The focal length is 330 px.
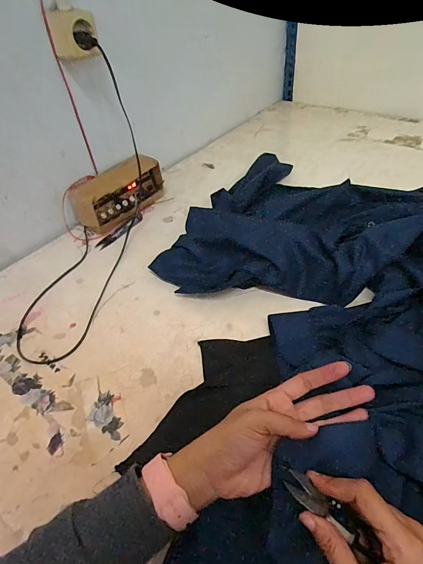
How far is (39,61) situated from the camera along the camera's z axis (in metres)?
0.542

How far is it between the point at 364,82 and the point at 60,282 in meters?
0.987

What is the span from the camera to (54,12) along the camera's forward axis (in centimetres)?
50.0

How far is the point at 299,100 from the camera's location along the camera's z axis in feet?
3.455

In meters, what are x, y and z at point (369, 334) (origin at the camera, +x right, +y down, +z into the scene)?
(0.194, 0.065, 0.394)

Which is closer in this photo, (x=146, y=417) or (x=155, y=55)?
(x=146, y=417)

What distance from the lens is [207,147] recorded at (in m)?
0.882

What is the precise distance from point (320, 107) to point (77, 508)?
113.0 centimetres

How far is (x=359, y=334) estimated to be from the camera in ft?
1.304

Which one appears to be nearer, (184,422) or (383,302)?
(184,422)

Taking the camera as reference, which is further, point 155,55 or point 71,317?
point 155,55

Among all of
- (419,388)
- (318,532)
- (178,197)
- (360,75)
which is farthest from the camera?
(360,75)

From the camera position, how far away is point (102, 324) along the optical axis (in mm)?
486

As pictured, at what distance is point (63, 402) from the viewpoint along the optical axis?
40.3cm

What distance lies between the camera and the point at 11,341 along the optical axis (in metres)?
0.477

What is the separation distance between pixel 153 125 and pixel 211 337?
54.6 cm

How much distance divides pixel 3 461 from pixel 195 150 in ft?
2.550

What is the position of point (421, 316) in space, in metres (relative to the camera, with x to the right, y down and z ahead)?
(0.251, 0.042, 0.381)

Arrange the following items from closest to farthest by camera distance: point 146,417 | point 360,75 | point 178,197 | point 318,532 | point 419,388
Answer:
point 318,532
point 419,388
point 146,417
point 178,197
point 360,75

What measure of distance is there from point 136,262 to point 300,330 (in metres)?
0.303

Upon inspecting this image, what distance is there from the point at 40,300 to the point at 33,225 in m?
0.178

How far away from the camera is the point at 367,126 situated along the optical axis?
88.8 centimetres

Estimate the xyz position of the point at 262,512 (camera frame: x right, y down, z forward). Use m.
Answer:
(0.045, 0.207, 0.287)
